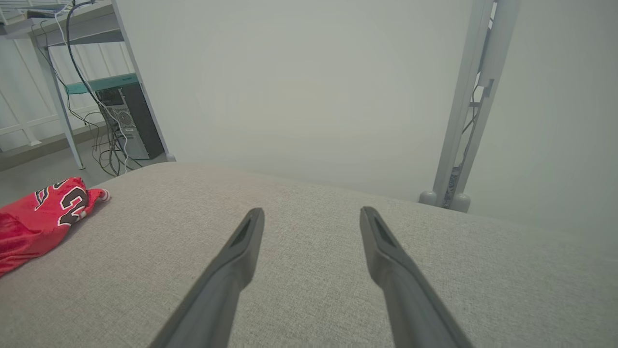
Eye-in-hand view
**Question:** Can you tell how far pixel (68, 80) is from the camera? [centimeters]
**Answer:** 192.5 cm

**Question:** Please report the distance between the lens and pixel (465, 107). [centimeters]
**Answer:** 51.8 cm

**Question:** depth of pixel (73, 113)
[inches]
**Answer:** 84.8 in

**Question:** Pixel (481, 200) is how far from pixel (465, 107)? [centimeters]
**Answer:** 23.7 cm

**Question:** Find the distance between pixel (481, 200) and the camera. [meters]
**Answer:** 0.582 m

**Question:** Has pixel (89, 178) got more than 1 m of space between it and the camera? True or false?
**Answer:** true

